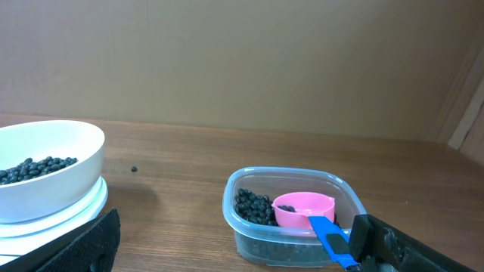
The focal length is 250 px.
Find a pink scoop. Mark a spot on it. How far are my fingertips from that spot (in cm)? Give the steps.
Where the fingertips would meet: pixel (238, 225), depth ≈ 9.5 cm
Pink scoop: pixel (313, 204), depth ≈ 32.6 cm
Ahead = object depth - fingertip depth = 32.6 - 9.5 = 23.1 cm
Right of the fingertips ≈ 9.9 cm
Down from the fingertips ≈ 5.7 cm
Total distance = √(ahead² + right² + down²) = √(23.1² + 9.9² + 5.7²) = 25.8 cm
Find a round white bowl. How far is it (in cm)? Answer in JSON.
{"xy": [63, 139], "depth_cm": 36.9}
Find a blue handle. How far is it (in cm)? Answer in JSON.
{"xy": [325, 229], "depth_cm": 23.2}
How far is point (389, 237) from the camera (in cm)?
7.5
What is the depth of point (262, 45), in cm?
55.4
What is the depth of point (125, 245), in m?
0.299
